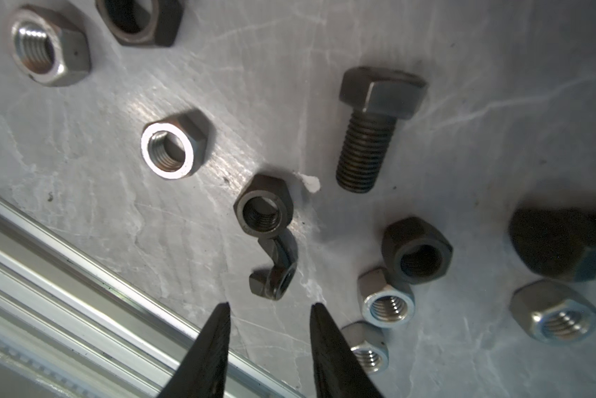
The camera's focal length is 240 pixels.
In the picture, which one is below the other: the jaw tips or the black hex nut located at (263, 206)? the jaw tips
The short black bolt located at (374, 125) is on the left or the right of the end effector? right
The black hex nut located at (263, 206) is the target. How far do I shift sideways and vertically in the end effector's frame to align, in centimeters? left by 0.2 cm / up by 2.7 cm
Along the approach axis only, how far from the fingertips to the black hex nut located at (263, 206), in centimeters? 3.3 cm
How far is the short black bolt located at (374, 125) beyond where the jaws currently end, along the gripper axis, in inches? 0.6 in
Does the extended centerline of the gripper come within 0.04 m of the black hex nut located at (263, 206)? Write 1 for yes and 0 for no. 1
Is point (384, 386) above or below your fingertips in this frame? below
